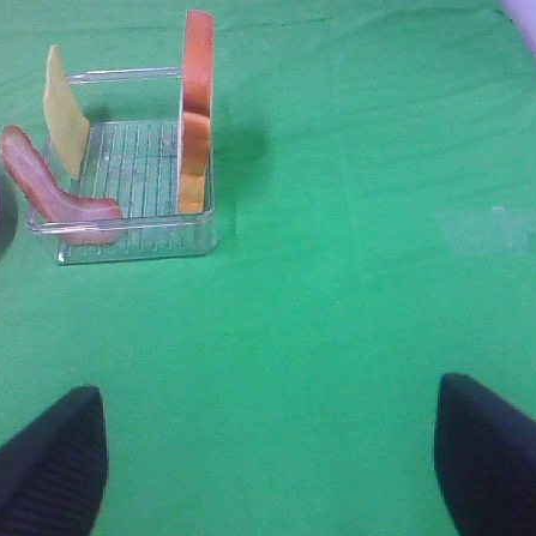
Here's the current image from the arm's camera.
The bacon strip at (24, 162): how far in front of the fingers, along the direction the hand points (meters)? A rough figure will do. Answer: Roughly 0.33 meters.
Which direction and how far sideways to align the fingertips with the bacon strip at (24, 162) (meters)? A rough figure will do. Answer: Roughly 0.16 meters to the left for the bacon strip at (24, 162).
